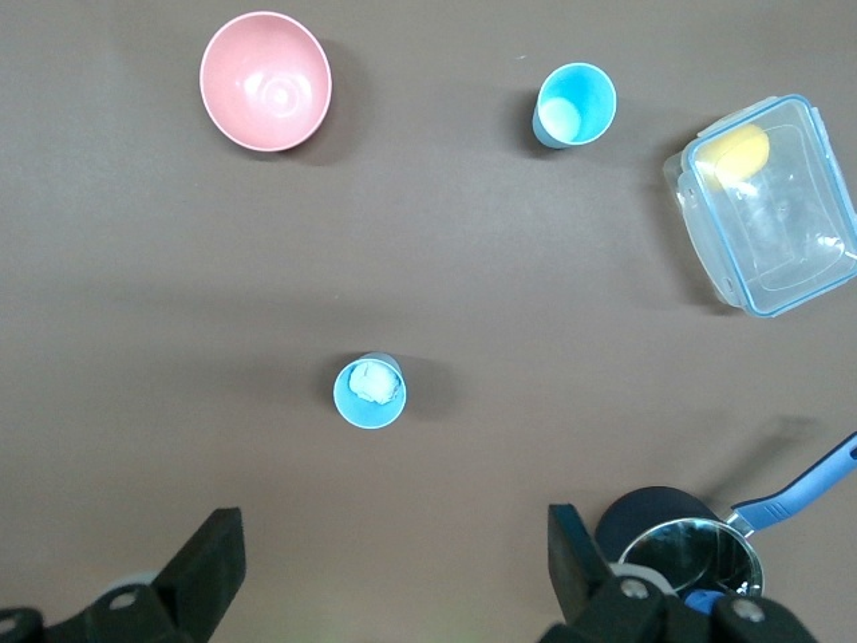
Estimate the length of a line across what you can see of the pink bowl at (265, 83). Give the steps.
Physical size ≈ 13.7 cm
Opposite edges: (207, 110), (323, 52)
Size in the image = √((323 - 207)² + (110 - 52)²) = 130 px
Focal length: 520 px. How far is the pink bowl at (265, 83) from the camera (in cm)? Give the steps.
Depth = focal length × physical size / size in the image = 520 × 13.7 / 130 = 54.8 cm
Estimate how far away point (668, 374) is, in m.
0.62
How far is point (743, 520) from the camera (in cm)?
57.0
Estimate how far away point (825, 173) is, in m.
0.52
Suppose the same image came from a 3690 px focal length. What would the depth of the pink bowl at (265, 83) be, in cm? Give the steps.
Depth = focal length × physical size / size in the image = 3690 × 13.7 / 130 = 388.9 cm
